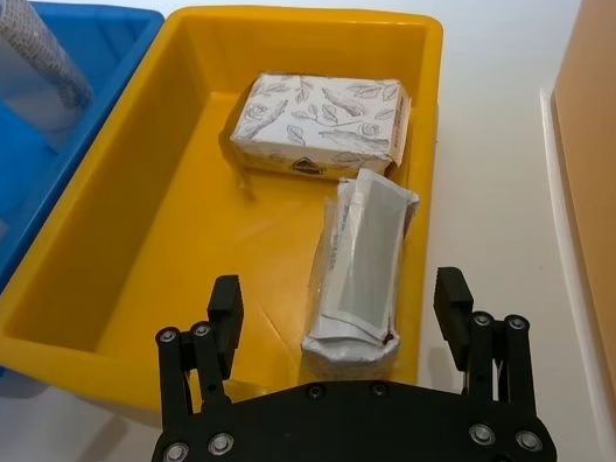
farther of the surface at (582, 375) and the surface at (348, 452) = surface at (582, 375)
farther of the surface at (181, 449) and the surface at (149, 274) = surface at (149, 274)
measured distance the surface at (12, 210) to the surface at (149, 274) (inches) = 5
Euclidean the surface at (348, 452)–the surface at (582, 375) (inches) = 7
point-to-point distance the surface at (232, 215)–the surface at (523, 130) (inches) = 8
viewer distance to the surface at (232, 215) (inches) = 11
